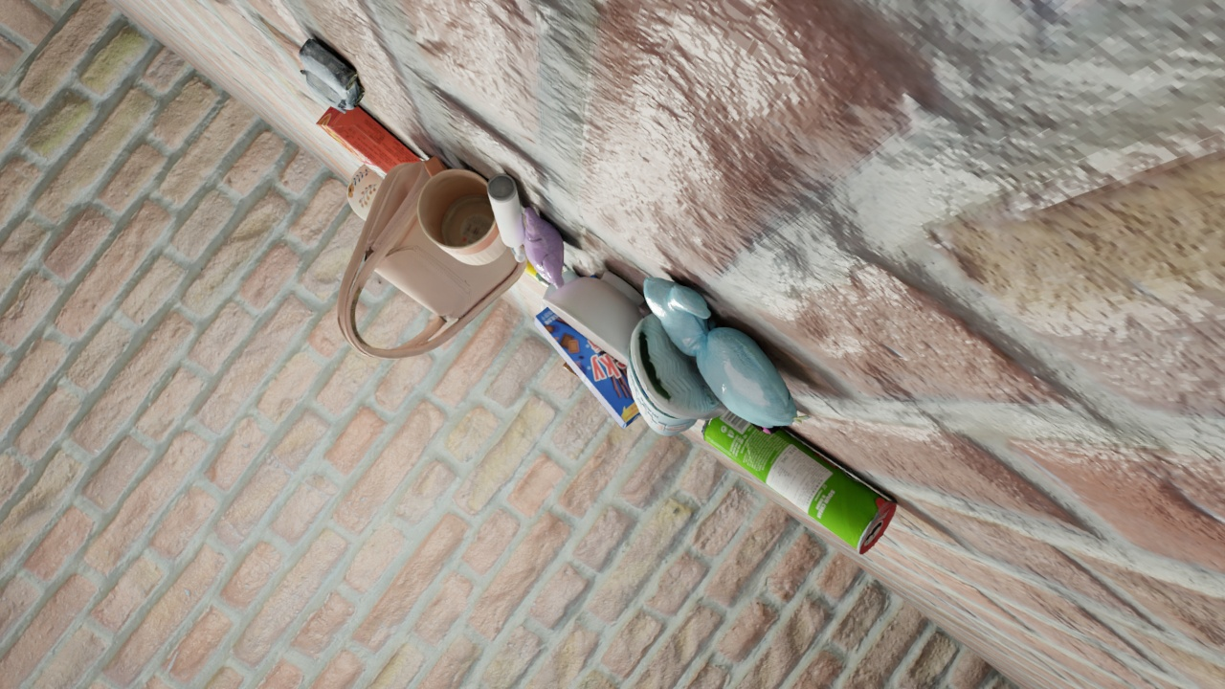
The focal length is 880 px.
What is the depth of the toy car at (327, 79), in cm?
86.4
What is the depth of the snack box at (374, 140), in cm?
110.5
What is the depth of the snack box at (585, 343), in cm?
96.5
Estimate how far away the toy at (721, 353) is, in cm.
71.6
